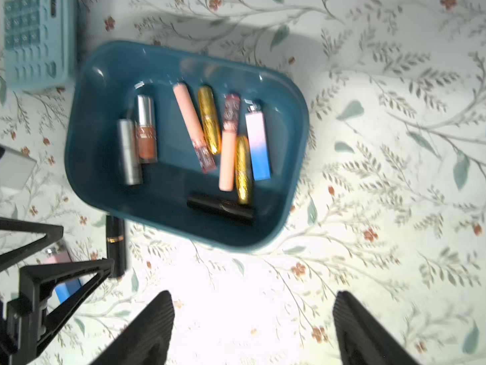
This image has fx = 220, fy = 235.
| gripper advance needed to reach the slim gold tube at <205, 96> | 20.8 centimetres |
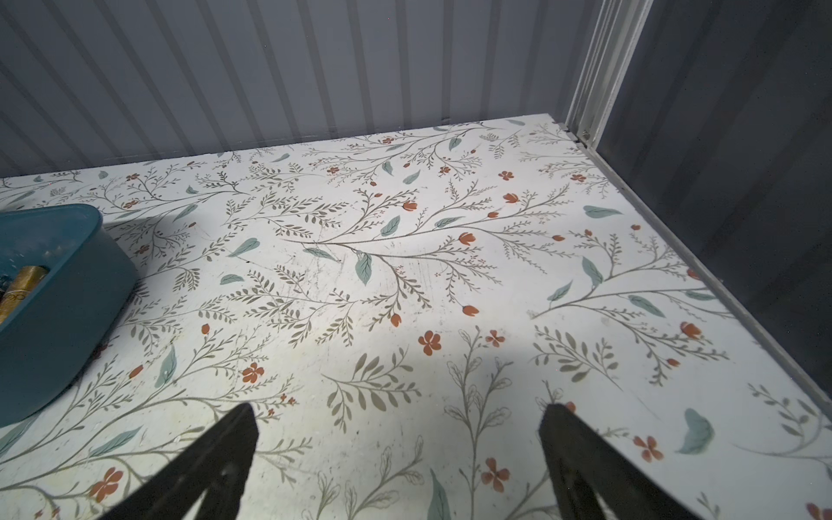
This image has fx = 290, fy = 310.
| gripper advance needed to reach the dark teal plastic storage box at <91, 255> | 13.6 centimetres |
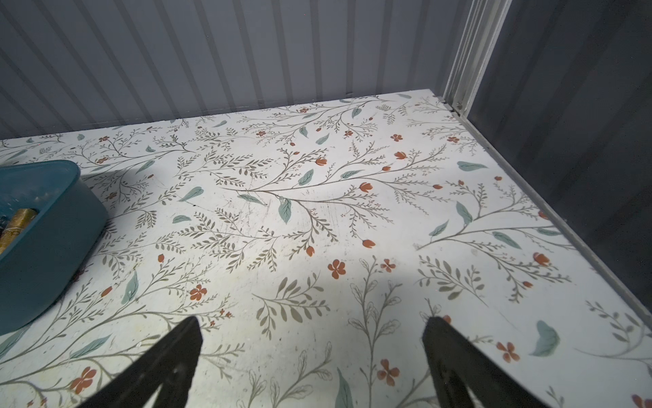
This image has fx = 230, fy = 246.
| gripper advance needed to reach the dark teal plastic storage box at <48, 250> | 9.7 centimetres |
